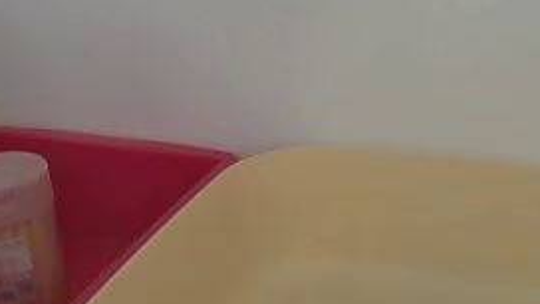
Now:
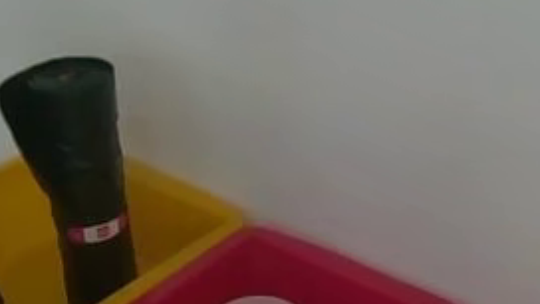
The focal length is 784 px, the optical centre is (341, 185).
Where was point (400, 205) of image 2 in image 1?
[117, 72]
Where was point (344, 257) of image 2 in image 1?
[78, 134]
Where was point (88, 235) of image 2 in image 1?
out of view
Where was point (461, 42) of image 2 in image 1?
out of view
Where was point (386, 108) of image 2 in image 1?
out of view
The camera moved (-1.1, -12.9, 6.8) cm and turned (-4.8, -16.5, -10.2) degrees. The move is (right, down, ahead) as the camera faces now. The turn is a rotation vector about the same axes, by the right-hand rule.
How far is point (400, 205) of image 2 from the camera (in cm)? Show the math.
Match in image 1: (117, 72)
Lens distortion: small
With the camera's turn undone = (117, 72) rotated by (4.8, 16.5, 10.2) degrees = (374, -8)
Parallax in y = -8 - 205 = -213 px
Pixels from centre = -8 - 185 = -193 px
Depth = (focal length × move down - pixels from centre × move ahead) / parallax = (784 × (-12.9) - (-193) × 6.8) / (-213) = (-10113.6 - (-1312.4)) / (-213) = -8801.2 / (-213) = 41.3 cm
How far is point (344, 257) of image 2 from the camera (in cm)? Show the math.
Match in image 1: (78, 134)
Lens distortion: small
With the camera's turn undone = (78, 134) rotated by (4.8, 16.5, 10.2) degrees = (329, 47)
Parallax in y = 47 - 257 = -210 px
Pixels from centre = 47 - 185 = -138 px
Depth = (focal length × move down - pixels from centre × move ahead) / parallax = (784 × (-12.9) - (-138) × 6.8) / (-210) = (-10113.6 - (-938.4)) / (-210) = -9175.2 / (-210) = 43.7 cm
